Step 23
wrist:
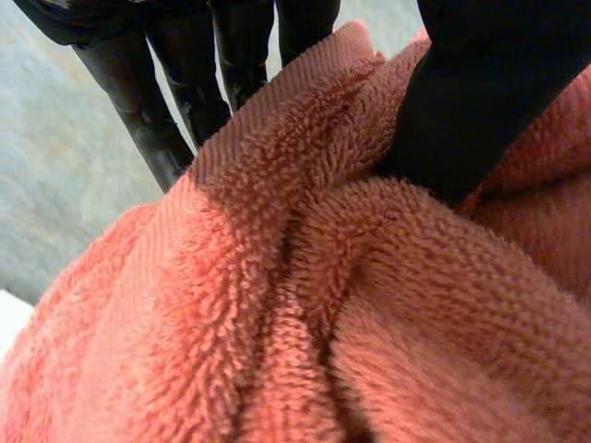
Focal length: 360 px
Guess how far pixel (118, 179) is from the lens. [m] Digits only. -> 0.439
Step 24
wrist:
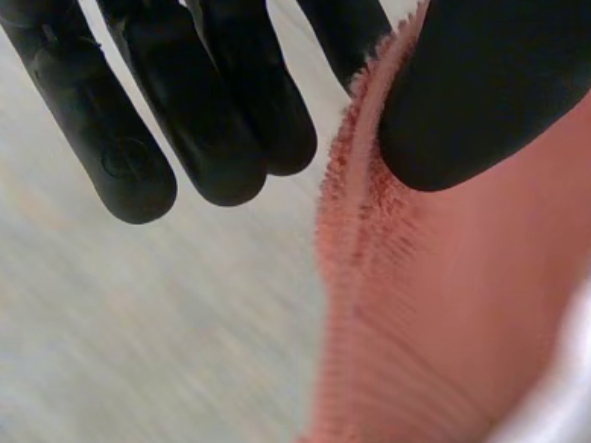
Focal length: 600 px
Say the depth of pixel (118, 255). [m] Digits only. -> 0.540
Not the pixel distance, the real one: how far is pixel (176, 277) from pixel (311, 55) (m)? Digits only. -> 0.242
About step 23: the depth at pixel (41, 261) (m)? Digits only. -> 0.433
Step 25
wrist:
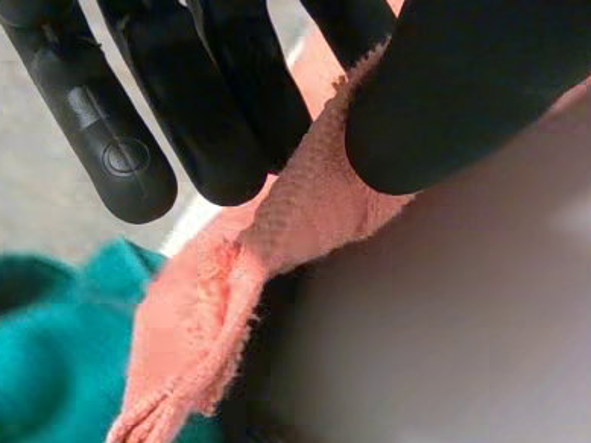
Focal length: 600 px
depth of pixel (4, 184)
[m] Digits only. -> 0.540
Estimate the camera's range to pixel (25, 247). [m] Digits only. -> 0.554
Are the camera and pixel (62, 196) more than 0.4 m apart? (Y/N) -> Y.
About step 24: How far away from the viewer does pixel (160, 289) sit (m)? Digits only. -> 0.543
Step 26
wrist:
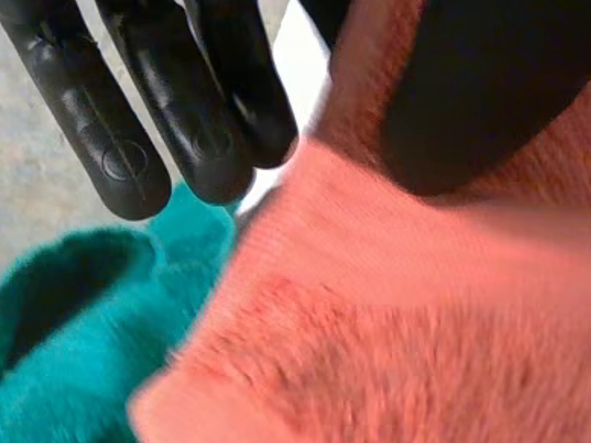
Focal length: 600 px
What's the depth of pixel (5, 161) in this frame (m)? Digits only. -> 0.508
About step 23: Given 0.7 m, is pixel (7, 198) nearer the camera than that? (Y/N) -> Y.
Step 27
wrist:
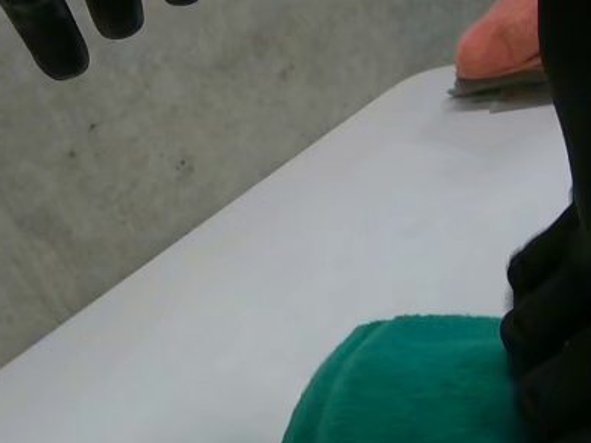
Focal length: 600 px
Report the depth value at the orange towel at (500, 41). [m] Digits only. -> 0.609
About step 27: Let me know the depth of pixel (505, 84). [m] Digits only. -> 0.655
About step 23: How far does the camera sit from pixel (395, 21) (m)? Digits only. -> 0.477
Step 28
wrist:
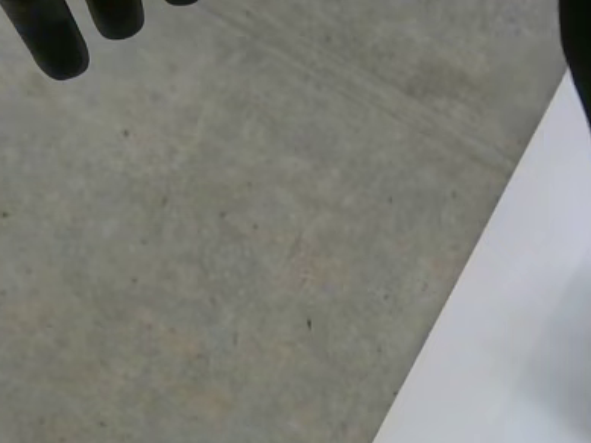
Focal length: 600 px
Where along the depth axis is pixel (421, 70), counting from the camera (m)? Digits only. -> 0.525
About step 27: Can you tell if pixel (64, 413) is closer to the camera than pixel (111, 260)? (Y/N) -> Y.
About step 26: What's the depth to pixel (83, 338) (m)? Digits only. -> 0.173
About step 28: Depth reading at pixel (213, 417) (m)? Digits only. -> 0.524
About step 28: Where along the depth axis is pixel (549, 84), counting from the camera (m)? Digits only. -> 0.534
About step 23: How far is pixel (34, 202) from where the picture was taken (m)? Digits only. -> 0.426
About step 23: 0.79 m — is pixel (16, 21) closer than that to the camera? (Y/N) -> Y.
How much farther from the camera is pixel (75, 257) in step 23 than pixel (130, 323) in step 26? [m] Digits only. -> 0.267
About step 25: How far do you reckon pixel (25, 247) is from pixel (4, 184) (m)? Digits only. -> 0.062
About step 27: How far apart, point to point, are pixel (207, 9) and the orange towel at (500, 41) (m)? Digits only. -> 0.362
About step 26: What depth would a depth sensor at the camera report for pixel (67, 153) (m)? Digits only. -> 0.522
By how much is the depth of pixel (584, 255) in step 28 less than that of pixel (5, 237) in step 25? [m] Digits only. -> 0.193
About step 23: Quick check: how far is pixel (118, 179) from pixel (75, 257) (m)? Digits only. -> 0.108
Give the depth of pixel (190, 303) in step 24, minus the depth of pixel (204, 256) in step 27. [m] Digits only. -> -0.087
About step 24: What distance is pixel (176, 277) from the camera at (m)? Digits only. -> 0.545
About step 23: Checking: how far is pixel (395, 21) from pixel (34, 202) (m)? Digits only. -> 0.508
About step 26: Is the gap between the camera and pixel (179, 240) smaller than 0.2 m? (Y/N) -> N.
